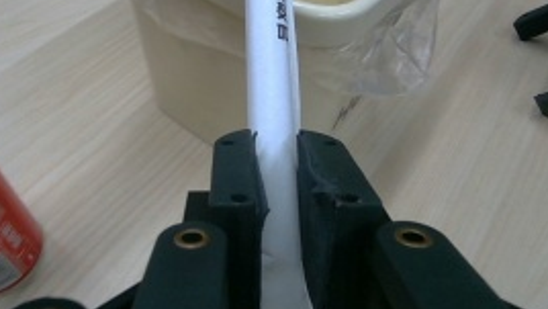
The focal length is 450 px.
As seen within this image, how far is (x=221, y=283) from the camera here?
0.204 feet

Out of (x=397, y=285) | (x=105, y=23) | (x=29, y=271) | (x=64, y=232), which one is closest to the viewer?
(x=397, y=285)

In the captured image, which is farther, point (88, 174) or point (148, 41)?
point (88, 174)

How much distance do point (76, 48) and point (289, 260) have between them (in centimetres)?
34.8

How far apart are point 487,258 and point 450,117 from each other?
0.390 ft

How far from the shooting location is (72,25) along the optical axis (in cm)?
38.9

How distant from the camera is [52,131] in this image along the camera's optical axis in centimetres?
31.8

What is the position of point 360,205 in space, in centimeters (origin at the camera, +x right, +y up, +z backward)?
(1.5, -0.9, -7.7)

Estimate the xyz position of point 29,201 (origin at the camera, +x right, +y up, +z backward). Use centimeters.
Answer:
(-16.3, -3.1, -28.4)

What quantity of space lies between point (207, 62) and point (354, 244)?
191mm

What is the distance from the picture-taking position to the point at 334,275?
8.1 cm

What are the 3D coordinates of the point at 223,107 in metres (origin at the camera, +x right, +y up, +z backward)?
(-0.032, 0.030, -0.276)

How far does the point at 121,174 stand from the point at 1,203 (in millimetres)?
97

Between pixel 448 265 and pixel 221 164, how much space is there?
1.78 inches

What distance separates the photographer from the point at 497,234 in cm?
30.5

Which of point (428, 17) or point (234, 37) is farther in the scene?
point (428, 17)

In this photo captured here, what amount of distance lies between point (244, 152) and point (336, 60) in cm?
12.8

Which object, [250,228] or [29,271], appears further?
[29,271]

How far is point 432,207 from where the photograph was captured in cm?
31.3

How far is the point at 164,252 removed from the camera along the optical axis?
6.8 cm

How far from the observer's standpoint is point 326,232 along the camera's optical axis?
0.260ft

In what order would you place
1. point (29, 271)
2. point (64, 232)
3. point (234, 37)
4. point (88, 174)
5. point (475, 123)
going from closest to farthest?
point (234, 37), point (29, 271), point (64, 232), point (88, 174), point (475, 123)

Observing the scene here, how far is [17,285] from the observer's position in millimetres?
252
